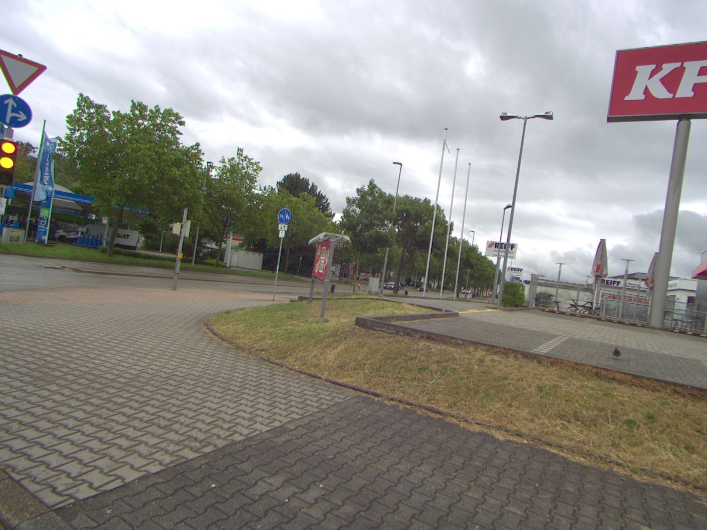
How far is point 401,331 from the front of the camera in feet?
21.2

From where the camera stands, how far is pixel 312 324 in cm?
809

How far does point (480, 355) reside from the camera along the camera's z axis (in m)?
5.66

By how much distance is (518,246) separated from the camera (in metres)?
41.3

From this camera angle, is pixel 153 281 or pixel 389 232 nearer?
pixel 153 281

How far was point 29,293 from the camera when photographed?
11014mm

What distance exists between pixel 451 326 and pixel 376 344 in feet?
8.72

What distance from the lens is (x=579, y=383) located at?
486 centimetres

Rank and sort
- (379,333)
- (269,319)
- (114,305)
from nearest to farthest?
(379,333) → (269,319) → (114,305)

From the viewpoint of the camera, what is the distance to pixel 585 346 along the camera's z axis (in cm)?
796

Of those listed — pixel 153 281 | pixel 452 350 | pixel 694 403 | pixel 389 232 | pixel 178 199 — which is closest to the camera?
pixel 694 403

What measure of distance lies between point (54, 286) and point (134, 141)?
23390 millimetres

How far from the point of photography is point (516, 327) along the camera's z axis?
9982mm

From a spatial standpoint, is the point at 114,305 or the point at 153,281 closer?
the point at 114,305

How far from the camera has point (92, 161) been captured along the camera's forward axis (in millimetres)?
36553

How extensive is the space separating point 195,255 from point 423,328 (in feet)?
132

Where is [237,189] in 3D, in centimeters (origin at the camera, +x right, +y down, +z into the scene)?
(-1199, -753, 4616)

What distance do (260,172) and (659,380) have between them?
47.3 m

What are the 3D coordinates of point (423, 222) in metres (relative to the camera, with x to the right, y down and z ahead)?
(6.21, -3.56, 38.06)

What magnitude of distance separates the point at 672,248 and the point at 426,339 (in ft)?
57.0

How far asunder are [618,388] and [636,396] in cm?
22

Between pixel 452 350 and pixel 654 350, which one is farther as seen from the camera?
pixel 654 350

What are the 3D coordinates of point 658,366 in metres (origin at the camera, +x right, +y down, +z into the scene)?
(4.67, 1.50, 6.43)
